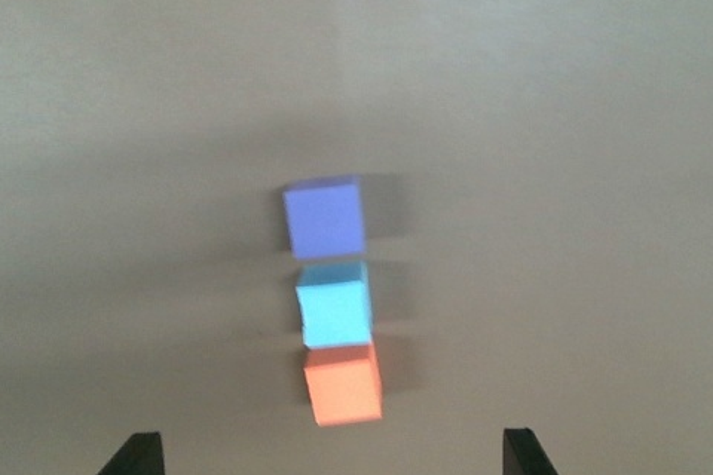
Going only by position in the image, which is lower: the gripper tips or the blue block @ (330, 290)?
the gripper tips
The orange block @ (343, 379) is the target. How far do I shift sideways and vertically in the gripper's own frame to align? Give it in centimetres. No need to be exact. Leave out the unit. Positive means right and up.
[-1, -12]
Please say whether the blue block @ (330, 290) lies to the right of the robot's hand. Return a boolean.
false
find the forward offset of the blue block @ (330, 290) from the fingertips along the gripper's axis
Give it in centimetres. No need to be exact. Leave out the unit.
35
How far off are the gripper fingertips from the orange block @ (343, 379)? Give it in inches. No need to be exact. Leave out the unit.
15
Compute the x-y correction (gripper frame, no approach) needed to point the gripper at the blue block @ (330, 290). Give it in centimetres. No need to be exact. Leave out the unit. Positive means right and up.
[-2, -4]
